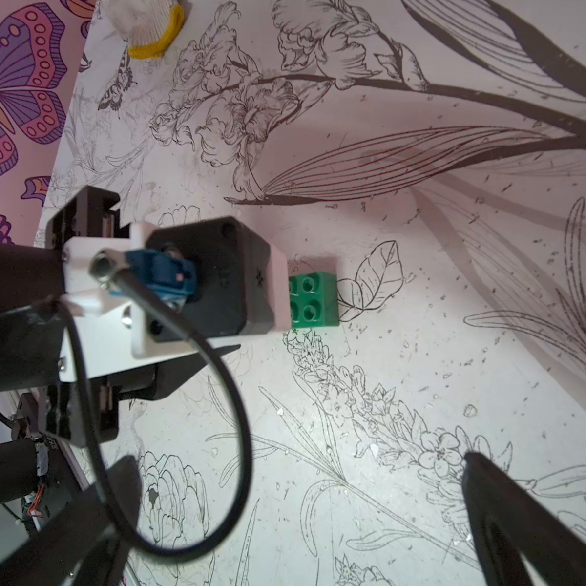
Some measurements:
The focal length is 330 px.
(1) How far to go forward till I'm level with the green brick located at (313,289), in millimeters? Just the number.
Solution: 116
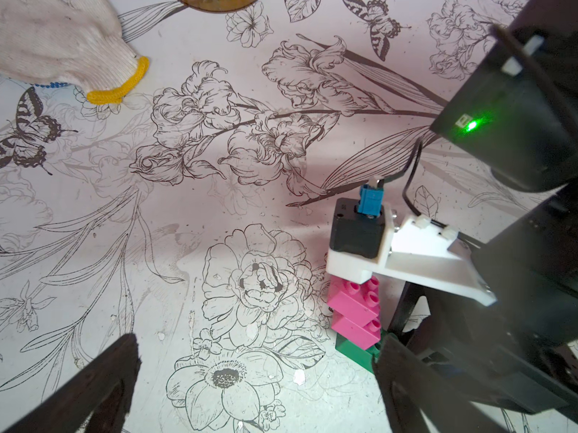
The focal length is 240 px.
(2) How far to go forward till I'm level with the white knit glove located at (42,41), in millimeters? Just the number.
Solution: 226
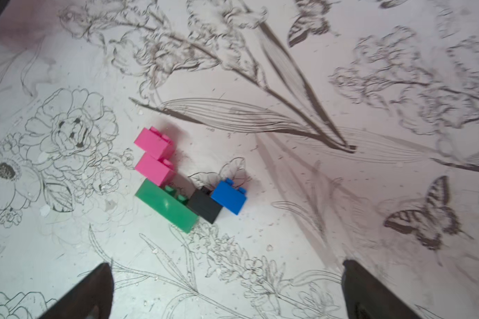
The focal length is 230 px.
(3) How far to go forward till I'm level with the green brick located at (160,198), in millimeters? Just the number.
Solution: 120
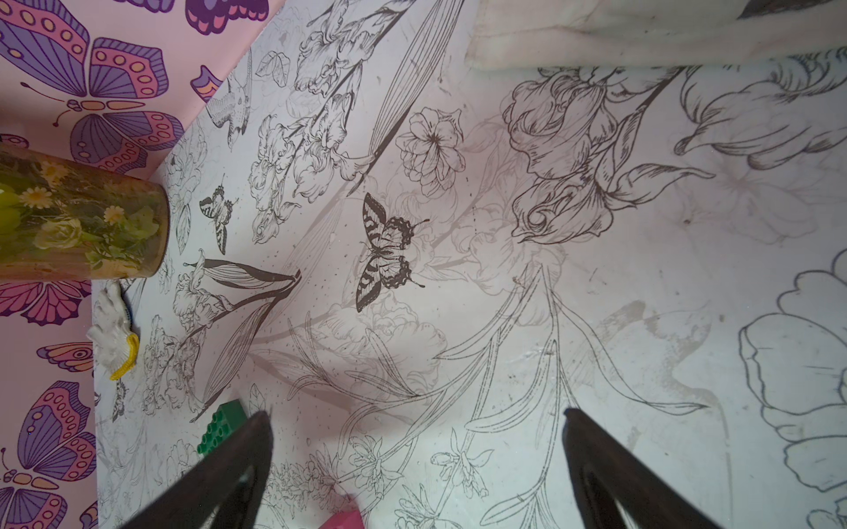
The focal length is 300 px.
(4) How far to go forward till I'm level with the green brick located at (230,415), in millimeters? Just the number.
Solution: 147
